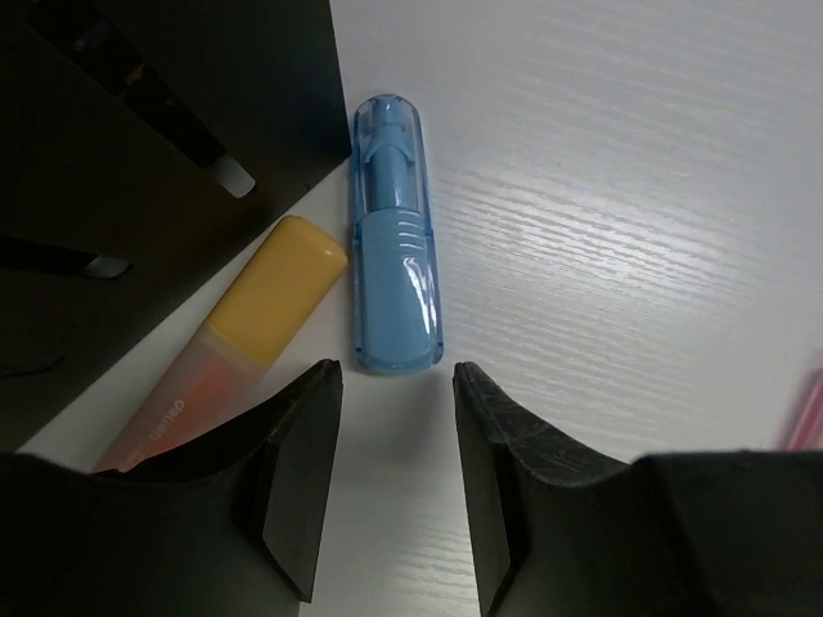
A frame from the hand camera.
The black organiser at pixel (129, 193) lies to the gripper's left.
Straight-line range from the fingertips to the yellow-capped orange marker at pixel (244, 337): 44mm.
From the viewpoint of this photo, the black organiser at pixel (129, 193) is 85mm away.
The forward offset of the blue marker at pixel (396, 232) from the gripper's fingertips along the gripper's axis is 30mm.
